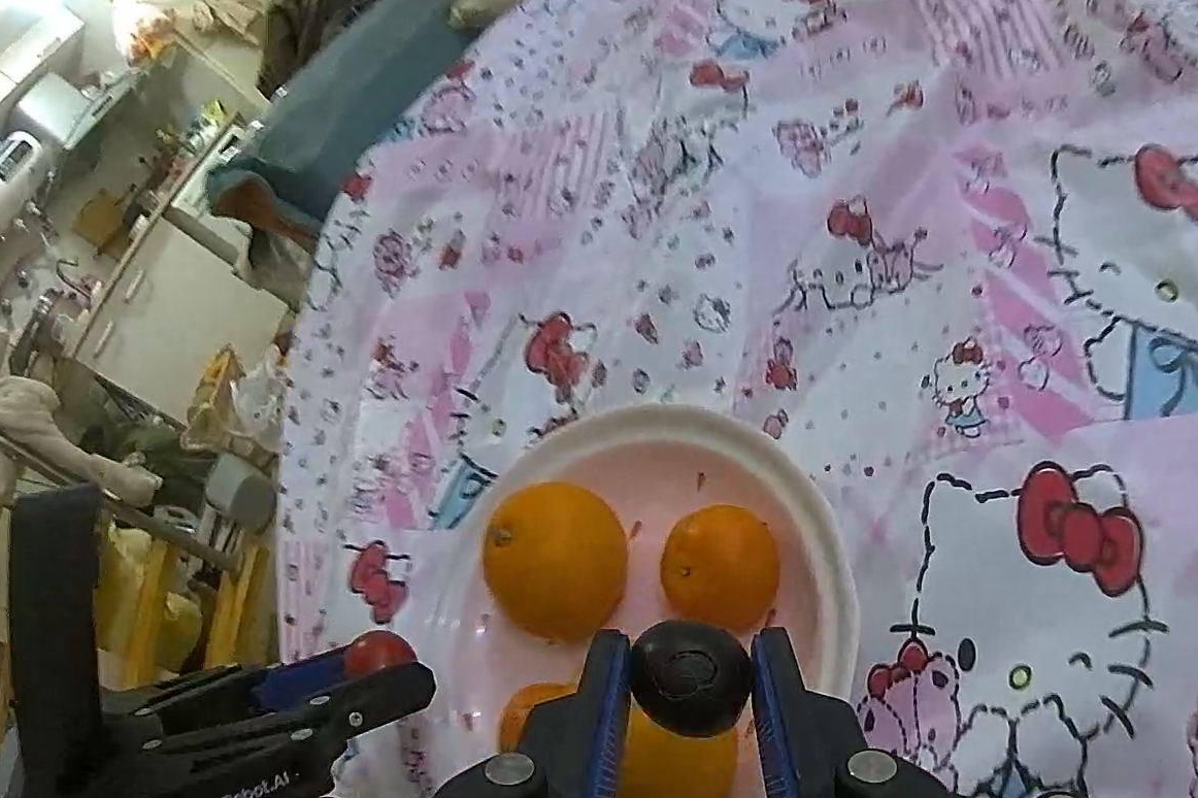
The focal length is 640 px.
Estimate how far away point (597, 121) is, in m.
0.41
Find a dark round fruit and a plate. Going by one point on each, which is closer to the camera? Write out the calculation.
Dark round fruit: at (690, 669), depth ≈ 11.2 cm
Plate: at (655, 465), depth ≈ 26.7 cm
Comparison: 11.2 < 26.7
Answer: dark round fruit
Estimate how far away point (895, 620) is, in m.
0.19
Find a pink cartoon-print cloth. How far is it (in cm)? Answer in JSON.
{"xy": [1102, 218], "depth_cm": 20.0}
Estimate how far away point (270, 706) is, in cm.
19.4
